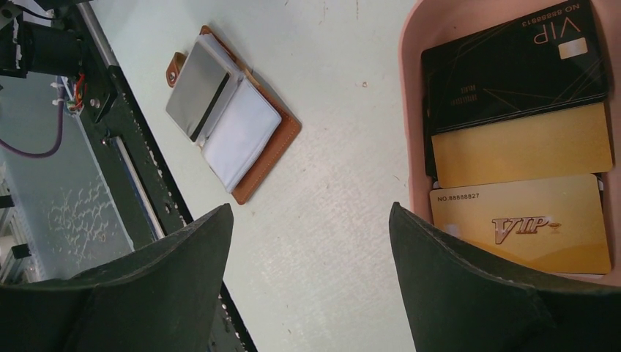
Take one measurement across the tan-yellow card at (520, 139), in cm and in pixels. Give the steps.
Physical span ≈ 3.5 cm
Edge pixels: (517, 118), (526, 179)
Span in the image = √((526 - 517)² + (179 - 118)²) = 62 px
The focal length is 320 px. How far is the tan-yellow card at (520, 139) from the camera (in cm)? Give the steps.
Depth = focal length × physical span / span in the image = 320 × 3.5 / 62 = 18.1 cm
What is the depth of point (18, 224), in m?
0.684
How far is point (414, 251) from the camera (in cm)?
11.1
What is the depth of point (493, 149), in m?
0.186
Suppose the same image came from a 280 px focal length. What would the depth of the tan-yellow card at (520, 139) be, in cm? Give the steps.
Depth = focal length × physical span / span in the image = 280 × 3.5 / 62 = 15.8 cm
